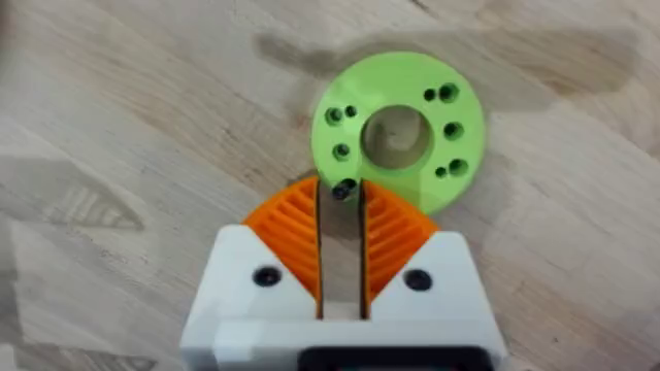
Q: Depth to point (568, 120), please.
A: 20.3 cm
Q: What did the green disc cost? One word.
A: Unknown
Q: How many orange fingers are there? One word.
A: Two
Q: dist the green disc at (401, 130) to the small black screw at (343, 190)?
A: 4.8 cm
Q: I want the one farther from the camera, point (0, 203) or the green disc at (401, 130).
A: point (0, 203)
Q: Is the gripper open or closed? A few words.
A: Slightly open
